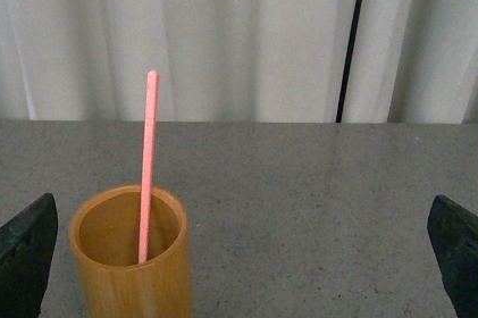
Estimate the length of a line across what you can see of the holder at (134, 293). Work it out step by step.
Actual span ≈ 7.1 cm
Opposite edges: (82, 282), (190, 276)
Span in pixels = √((190 − 82)² + (282 − 276)²) = 108 px
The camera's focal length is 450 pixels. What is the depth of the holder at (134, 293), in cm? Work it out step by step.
Depth = focal length × actual span / span in pixels = 450 × 7.1 / 108 = 29.6 cm
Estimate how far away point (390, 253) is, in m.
0.441
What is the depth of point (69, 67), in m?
0.632
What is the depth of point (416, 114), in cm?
66.7
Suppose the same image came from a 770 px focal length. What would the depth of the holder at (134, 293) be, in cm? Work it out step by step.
Depth = focal length × actual span / span in pixels = 770 × 7.1 / 108 = 50.6 cm
